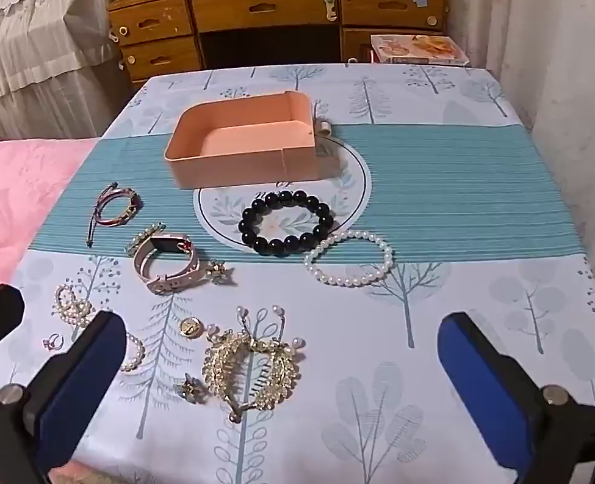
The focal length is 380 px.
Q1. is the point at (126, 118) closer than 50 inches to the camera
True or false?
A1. true

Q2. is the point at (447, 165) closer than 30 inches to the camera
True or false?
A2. true

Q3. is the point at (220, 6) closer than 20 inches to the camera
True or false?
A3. false

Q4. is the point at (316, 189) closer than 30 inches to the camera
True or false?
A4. true

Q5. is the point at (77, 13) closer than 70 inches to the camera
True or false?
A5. true

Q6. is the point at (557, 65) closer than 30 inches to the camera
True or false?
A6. true

